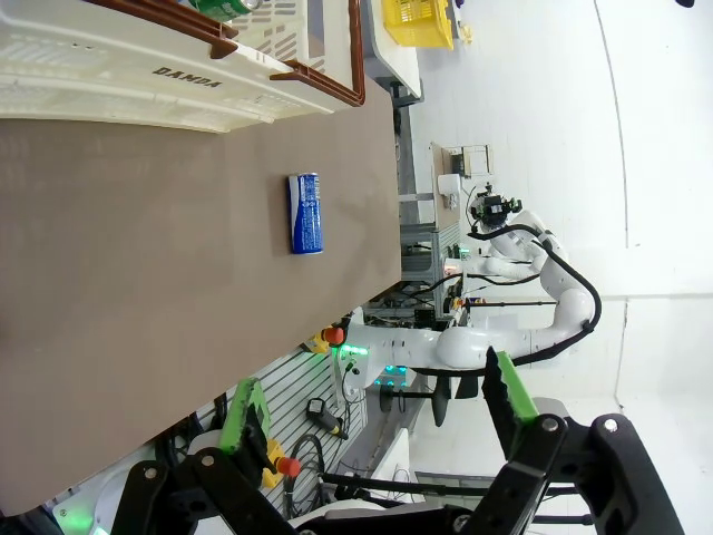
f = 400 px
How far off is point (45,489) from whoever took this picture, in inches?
10.0in
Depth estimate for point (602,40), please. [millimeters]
3340mm
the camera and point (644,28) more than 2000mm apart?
Yes
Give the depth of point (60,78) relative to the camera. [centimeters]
19.5cm
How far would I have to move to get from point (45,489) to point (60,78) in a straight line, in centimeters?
35.2cm
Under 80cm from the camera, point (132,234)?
Yes
